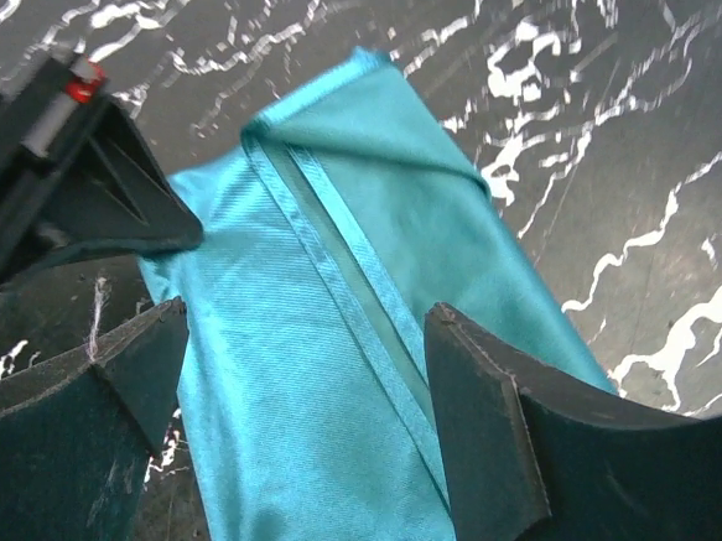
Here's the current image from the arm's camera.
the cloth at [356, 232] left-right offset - right by 0.8 in
